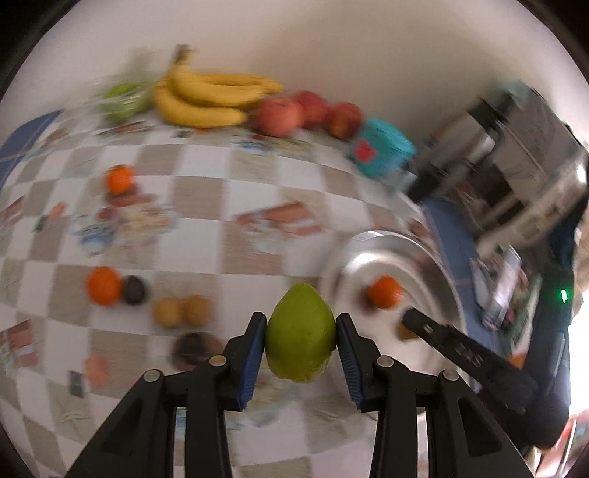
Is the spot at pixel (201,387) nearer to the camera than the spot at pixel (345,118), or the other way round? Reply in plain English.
The spot at pixel (201,387).
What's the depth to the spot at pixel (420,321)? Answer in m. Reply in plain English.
0.168 m, roughly.
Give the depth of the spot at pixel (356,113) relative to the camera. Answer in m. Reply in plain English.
It's roughly 0.361 m from the lens.
